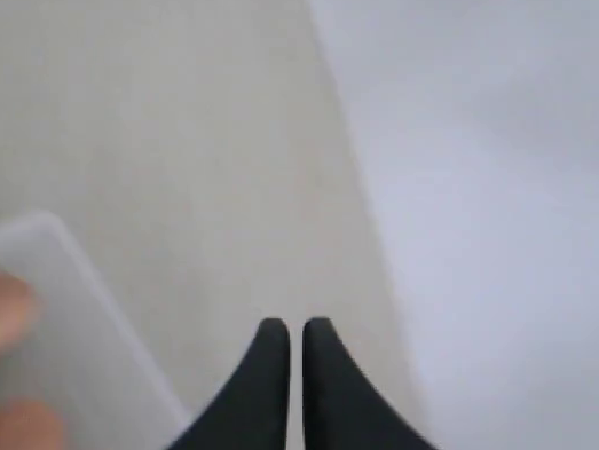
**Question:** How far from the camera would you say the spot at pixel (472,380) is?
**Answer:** 20.1 in

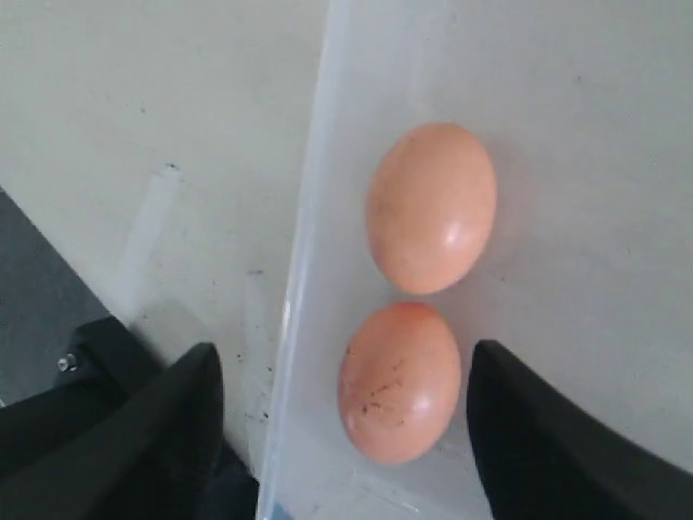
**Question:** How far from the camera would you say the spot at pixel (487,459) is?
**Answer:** 4.2 in

